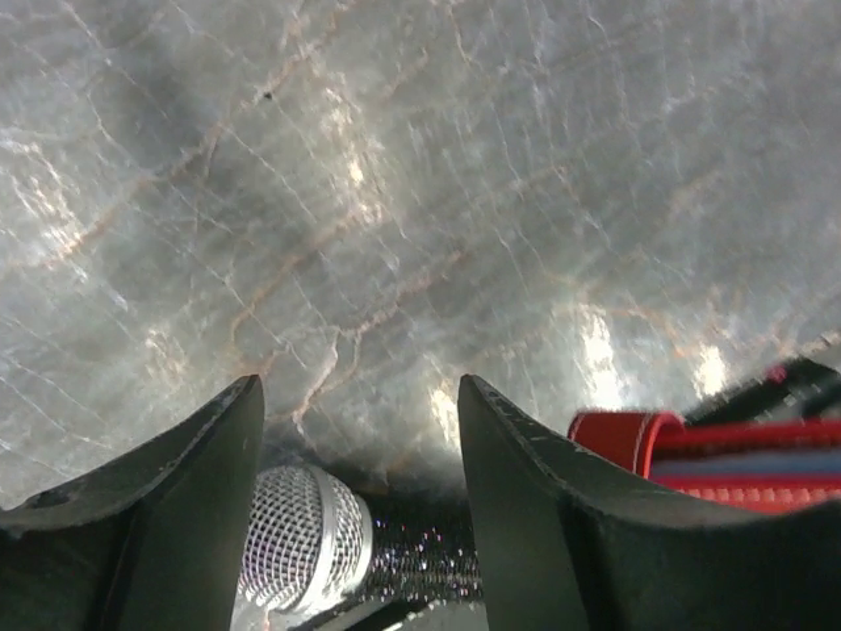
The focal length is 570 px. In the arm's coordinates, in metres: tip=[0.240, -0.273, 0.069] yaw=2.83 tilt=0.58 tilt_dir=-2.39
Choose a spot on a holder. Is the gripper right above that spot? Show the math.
Holder: at (774, 454)
Where the gripper would land: (309, 308)
Offset right in the picture ≈ 0.081 m
Offset up in the picture ≈ -0.002 m
Picture right, in the arm's axes = (cos(yaw), sin(yaw)) = (cos(2.83), sin(2.83)) = (-0.952, 0.307)
Picture up, in the arm's axes = (-sin(yaw), cos(yaw)) = (-0.307, -0.952)
Move = offset right × picture right + offset up × picture up = 0.081 × (-0.952, 0.307) + (-0.002) × (-0.307, -0.952) = (-0.076, 0.027) m
Target = tip + move = (0.240, -0.273) + (-0.076, 0.027) = (0.164, -0.246) m
Length of the move = √((-0.076)² + 0.027²) = 0.081 m
Lined up (within 0.02 m)? 0.081 ≥ 0.02, so no
